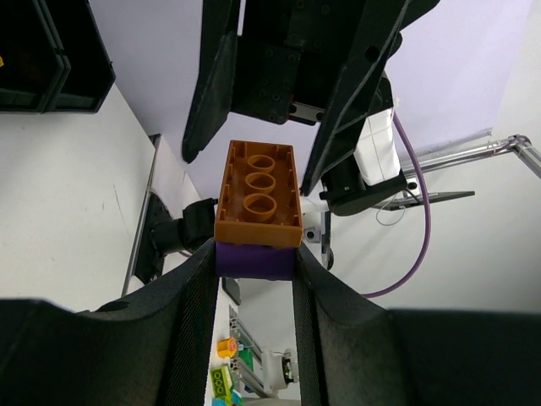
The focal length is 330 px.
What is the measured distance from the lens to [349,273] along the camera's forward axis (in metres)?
1.566

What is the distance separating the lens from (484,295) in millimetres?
1886

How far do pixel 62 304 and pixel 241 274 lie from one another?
1.181 feet

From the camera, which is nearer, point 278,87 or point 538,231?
point 278,87

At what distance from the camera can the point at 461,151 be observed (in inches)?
36.80

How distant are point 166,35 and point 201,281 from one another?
0.646m

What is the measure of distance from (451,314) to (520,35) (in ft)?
3.142

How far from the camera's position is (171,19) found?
23.62 inches

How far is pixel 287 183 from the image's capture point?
0.489 feet

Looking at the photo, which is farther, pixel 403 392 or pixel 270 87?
pixel 270 87

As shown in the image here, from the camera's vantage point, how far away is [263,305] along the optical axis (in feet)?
5.560

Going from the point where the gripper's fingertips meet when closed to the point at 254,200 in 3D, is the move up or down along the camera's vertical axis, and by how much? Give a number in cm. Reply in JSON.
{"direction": "up", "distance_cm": 2.0}

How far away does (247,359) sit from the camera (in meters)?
1.030

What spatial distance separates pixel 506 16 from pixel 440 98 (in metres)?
0.198

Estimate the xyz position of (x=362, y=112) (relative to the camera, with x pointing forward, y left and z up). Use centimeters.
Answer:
(18.7, -5.2, 5.3)

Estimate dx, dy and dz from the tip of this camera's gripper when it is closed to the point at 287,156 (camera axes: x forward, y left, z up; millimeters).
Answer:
(10, -15, 41)

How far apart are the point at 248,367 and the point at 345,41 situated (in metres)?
1.012

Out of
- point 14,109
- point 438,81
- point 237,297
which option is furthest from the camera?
point 237,297

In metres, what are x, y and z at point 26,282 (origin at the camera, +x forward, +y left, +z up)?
(0.349, 0.259, -0.083)

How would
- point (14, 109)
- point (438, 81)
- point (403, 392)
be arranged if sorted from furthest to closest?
point (438, 81) > point (14, 109) > point (403, 392)

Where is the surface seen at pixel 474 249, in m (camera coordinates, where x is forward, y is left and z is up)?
(1.501, -0.940, -0.205)

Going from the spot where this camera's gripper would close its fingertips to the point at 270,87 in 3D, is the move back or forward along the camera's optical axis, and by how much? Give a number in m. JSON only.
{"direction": "forward", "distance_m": 0.052}

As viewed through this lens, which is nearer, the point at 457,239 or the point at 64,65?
the point at 64,65

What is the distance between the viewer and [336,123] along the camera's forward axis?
0.575 ft

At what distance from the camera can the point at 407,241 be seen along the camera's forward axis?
1.431 meters

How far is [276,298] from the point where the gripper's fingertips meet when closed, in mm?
1572

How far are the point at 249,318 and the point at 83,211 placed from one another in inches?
57.02
